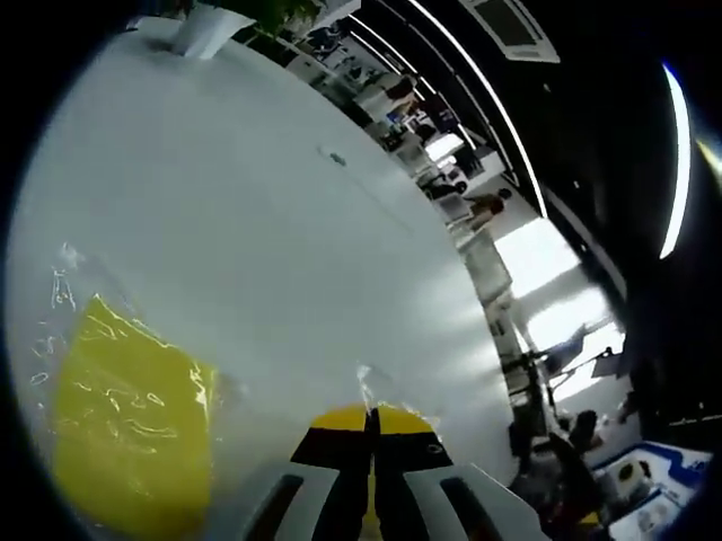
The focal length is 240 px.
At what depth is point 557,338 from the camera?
11.045 feet

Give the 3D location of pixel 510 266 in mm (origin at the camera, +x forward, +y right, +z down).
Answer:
(4602, 2995, -633)

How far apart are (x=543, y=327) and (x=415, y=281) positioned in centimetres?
454.5

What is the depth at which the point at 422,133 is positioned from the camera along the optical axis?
90.45 inches

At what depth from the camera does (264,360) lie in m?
0.136

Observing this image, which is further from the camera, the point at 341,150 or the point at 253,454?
the point at 341,150

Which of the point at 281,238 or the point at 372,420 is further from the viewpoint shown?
the point at 281,238

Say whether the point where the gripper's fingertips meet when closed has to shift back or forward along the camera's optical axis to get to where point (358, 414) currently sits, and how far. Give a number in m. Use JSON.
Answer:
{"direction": "back", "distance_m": 0.025}

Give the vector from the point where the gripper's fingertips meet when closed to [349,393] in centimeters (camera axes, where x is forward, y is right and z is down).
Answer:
(5.2, -1.7, 2.7)

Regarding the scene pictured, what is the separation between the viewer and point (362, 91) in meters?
1.768

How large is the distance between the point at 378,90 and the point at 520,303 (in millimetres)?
4372

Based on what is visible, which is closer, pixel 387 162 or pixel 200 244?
pixel 200 244

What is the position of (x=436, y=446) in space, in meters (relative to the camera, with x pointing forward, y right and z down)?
(0.069, 0.022, 0.053)

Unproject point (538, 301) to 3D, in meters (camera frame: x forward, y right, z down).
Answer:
(3.895, 3.245, 0.118)

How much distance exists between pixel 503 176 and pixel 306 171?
23.618 feet

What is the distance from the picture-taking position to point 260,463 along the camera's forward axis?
9.7cm

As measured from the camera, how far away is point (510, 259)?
15.238 feet

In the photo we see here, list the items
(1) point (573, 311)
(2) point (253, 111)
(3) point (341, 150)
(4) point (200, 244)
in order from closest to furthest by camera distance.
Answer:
(4) point (200, 244) < (2) point (253, 111) < (3) point (341, 150) < (1) point (573, 311)

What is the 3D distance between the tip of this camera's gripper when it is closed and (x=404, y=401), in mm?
116

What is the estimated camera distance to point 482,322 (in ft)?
2.268

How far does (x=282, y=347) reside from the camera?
0.151m

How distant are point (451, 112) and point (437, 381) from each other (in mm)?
3418

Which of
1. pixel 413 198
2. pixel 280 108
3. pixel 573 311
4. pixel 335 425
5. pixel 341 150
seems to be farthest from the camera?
pixel 573 311

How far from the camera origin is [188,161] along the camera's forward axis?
0.453 feet

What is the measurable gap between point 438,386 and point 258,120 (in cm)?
45.8

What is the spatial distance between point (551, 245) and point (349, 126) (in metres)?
5.254

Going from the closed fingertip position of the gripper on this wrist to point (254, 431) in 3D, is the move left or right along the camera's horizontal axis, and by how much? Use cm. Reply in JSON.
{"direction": "left", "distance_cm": 6.4}
